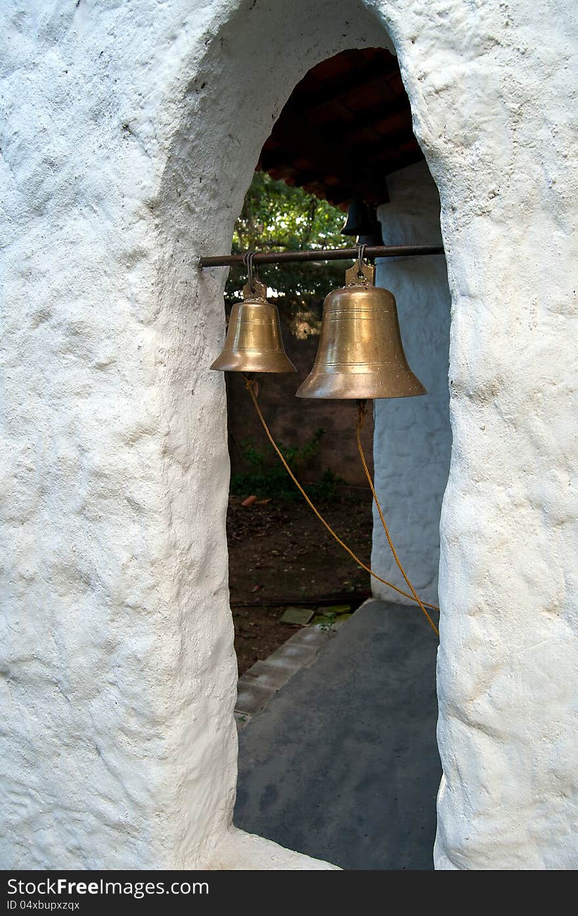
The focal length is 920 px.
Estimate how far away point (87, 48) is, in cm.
204.7
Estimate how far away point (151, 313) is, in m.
2.038
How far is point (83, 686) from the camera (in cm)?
216.4
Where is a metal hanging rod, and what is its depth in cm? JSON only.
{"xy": [323, 254], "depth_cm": 201.0}
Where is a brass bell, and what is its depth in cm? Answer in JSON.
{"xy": [361, 343], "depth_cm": 201.8}
